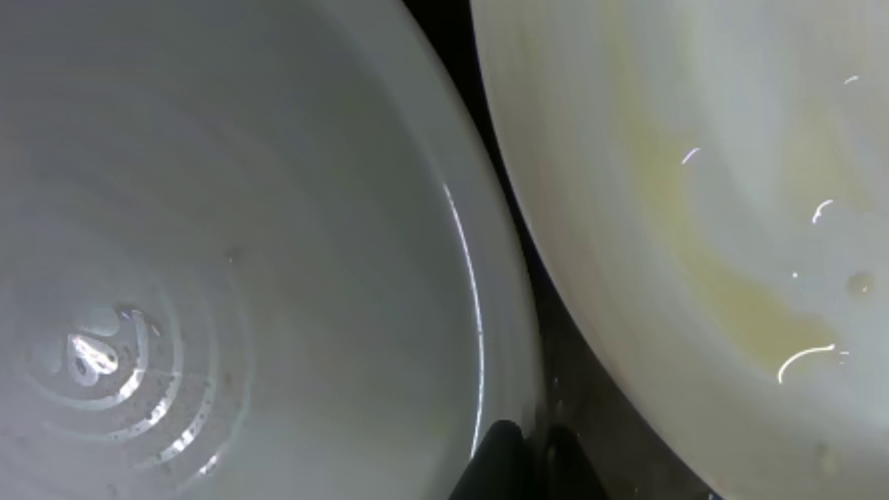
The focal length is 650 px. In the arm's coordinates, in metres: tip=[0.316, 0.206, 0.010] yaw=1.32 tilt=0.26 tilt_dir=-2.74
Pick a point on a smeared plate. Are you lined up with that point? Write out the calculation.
Smeared plate: at (836, 161)
Where the gripper would land: (540, 414)
Error right in the picture ≈ 0.040 m
Error up in the picture ≈ 0.043 m
Picture right, in the arm's axes = (cos(yaw), sin(yaw)) = (cos(1.32), sin(1.32)) = (0.248, 0.969)
Picture up, in the arm's axes = (-sin(yaw), cos(yaw)) = (-0.969, 0.248)
Move = error right × picture right + error up × picture up = 0.040 × (0.248, 0.969) + 0.043 × (-0.969, 0.248) = (-0.032, 0.049) m
Goal = tip + move = (0.316, 0.206) + (-0.032, 0.049) = (0.284, 0.255) m
Distance to move = √((-0.032)² + 0.049²) = 0.059 m
Lined up (within 0.02 m)? 0.059 ≥ 0.02, so no
